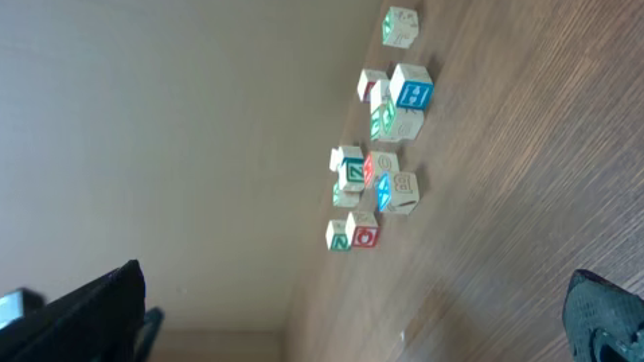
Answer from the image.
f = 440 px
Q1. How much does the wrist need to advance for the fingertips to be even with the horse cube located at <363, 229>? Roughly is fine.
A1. Looks like 33 centimeters.

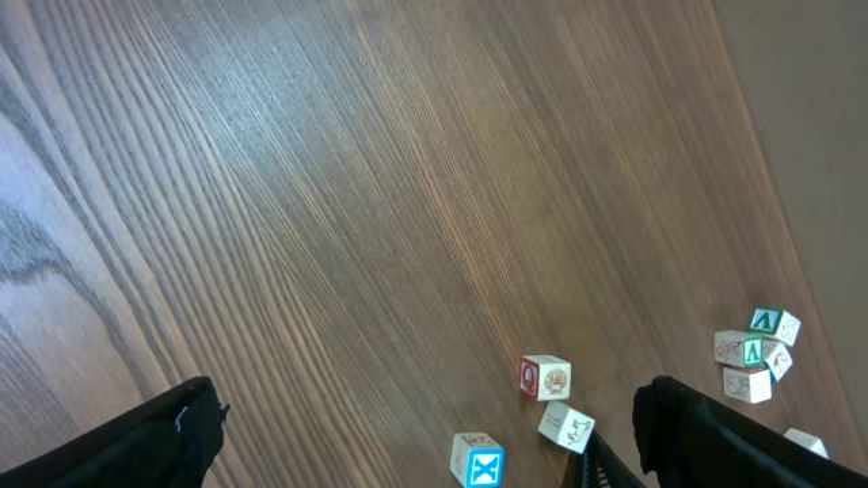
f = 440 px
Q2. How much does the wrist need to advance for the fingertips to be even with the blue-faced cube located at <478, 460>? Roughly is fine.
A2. Looks like 15 centimeters.

